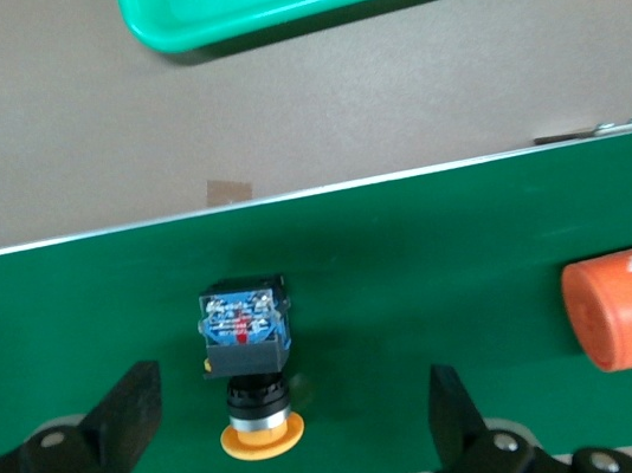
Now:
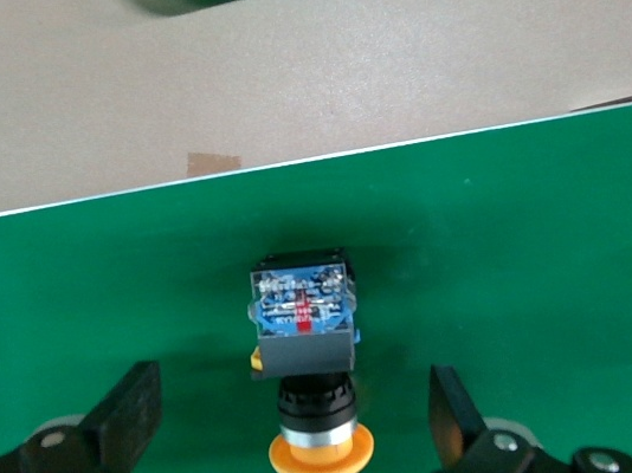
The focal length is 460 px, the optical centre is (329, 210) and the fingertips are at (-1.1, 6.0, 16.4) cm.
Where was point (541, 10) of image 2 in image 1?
[506, 52]
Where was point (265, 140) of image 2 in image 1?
[273, 168]
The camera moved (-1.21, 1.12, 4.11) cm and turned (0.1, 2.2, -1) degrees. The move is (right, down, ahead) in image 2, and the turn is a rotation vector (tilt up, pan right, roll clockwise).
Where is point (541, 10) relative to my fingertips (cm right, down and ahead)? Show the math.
Same point in image 1: (506, 52)
Lens distortion: small
Corrected for the turn = (506, 52) rotated by (-0.1, -2.2, 1) degrees = (489, 58)
Disparity in x = 489 - 541 = -52 px
Pixels from centre = 489 - 329 = 160 px
Depth = (focal length * move right - pixels from centre * move ahead) / disparity = (460 * (-1.21) - 160 * 4.11) / (-52) = (-556.6 - 657.6) / (-52) = -1214.2 / (-52) = 23.4 cm
Right of the camera: about 11.0 cm
Down from the camera: about -10.4 cm
Offset = (right, down, depth) - fingertips = (11.0, -10.4, 23.4) - (-1.1, 6.0, 16.4) = (12.1, -16.4, 7.0) cm
Would closing now pinch that exact spot? no
